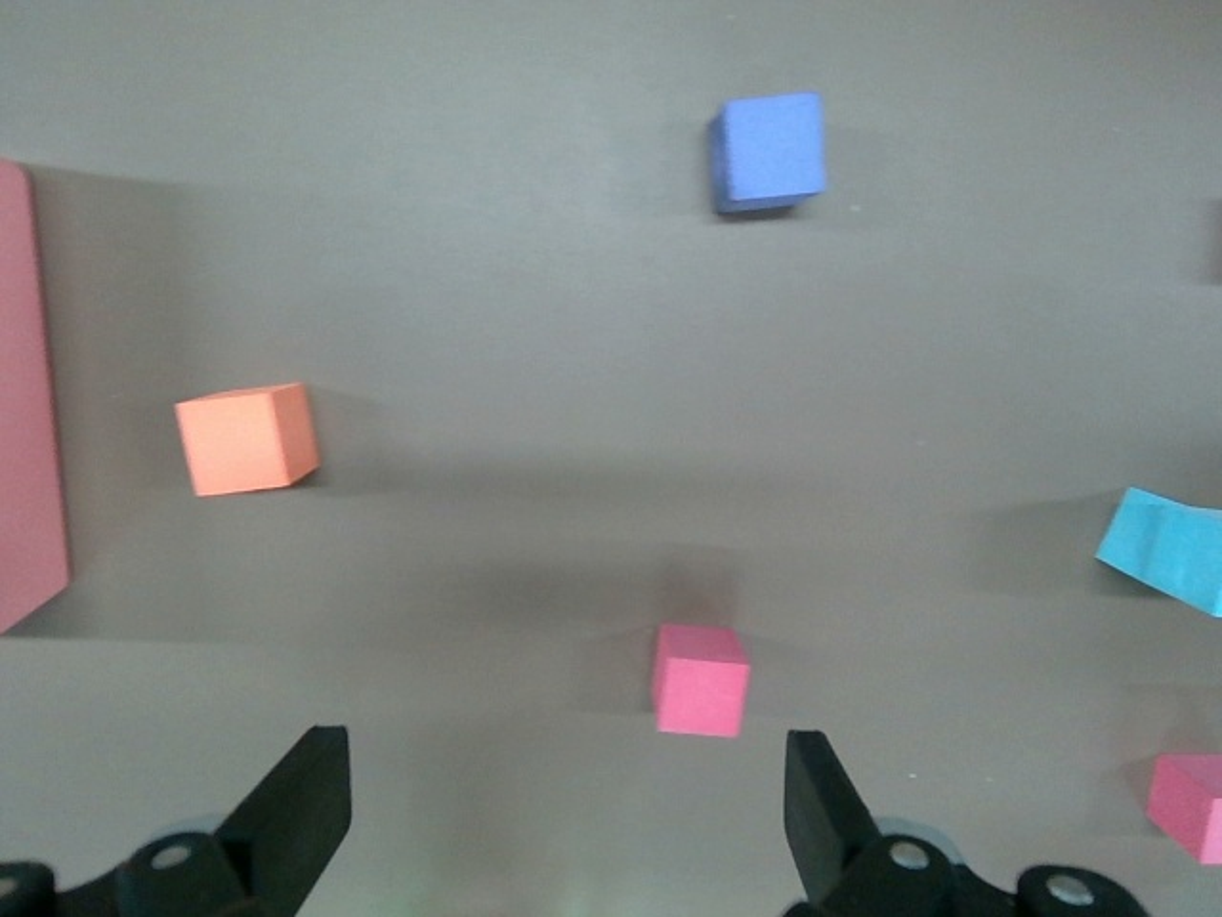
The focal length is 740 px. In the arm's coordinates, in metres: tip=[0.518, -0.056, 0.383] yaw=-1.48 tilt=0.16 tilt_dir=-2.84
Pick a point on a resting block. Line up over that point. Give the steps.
Resting block: pixel (701, 669)
Spot straight below the gripper: (583, 422)
Gap right in the picture ≈ 0.079 m
Gap up in the picture ≈ -0.167 m
Picture right, in the arm's axes = (cos(yaw), sin(yaw)) = (cos(-1.48), sin(-1.48)) = (0.091, -0.996)
Picture up, in the arm's axes = (-sin(yaw), cos(yaw)) = (0.996, 0.091)
Move = gap right × picture right + gap up × picture up = 0.079 × (0.091, -0.996) + (-0.167) × (0.996, 0.091) = (-0.159, -0.094) m
New position = tip + move = (0.518, -0.056) + (-0.159, -0.094) = (0.359, -0.150) m
Distance to move = √((-0.159)² + (-0.094)²) = 0.185 m
Lined up to begin with (within 0.02 m)? 0.185 ≥ 0.02, so no
